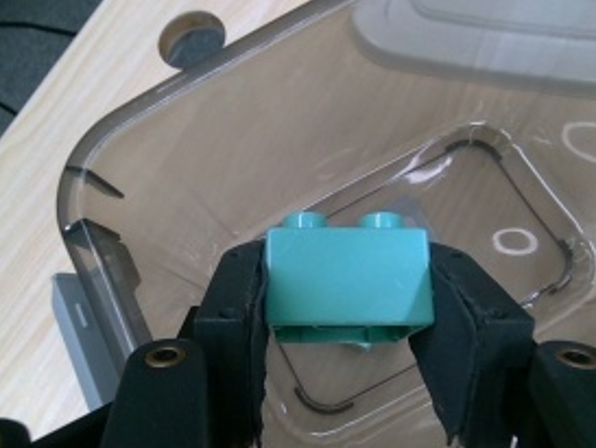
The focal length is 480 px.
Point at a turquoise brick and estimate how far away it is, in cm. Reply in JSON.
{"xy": [348, 289], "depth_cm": 9.6}
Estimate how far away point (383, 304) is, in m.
0.10
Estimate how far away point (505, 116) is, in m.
0.29
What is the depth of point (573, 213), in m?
0.27
